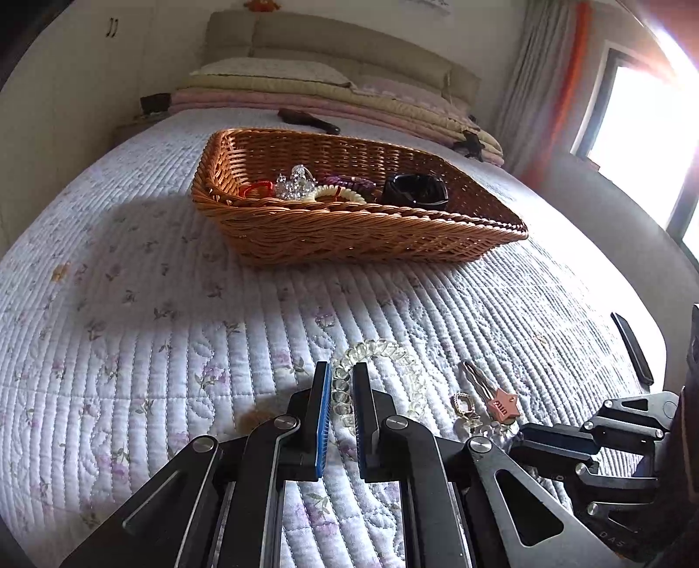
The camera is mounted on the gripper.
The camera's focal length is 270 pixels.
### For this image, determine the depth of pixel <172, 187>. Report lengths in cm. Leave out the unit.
24.0

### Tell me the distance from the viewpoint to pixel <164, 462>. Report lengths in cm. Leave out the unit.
8.1

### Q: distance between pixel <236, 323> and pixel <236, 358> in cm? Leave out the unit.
2.2

